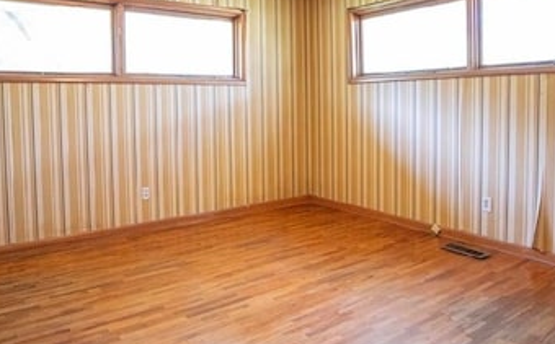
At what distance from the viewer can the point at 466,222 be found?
3926mm

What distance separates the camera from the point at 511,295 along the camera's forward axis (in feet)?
9.49

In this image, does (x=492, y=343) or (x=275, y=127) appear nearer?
(x=492, y=343)

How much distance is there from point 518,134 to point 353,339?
220 cm

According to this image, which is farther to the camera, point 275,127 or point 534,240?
point 275,127

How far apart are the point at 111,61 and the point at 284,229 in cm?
229

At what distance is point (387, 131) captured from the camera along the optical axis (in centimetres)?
447

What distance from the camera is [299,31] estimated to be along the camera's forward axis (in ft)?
16.9

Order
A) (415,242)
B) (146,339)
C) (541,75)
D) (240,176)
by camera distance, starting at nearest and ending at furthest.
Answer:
(146,339)
(541,75)
(415,242)
(240,176)

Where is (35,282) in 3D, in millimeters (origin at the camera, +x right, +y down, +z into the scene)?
(-1660, 740, 3011)

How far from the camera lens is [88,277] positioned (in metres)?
3.10

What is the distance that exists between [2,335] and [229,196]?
2.69m

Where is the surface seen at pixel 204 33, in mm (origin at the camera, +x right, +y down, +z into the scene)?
(-782, -1497, 4484)

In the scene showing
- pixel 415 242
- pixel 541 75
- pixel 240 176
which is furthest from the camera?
pixel 240 176

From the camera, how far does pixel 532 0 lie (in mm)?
3338

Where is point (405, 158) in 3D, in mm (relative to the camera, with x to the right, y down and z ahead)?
(1232, -154, 4334)

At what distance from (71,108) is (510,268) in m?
3.70

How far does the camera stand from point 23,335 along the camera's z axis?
7.70 feet

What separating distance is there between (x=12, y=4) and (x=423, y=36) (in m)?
3.68

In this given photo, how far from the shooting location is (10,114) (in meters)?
3.44

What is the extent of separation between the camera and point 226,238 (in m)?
4.02

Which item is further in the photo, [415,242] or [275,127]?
[275,127]

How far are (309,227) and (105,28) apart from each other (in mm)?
2710
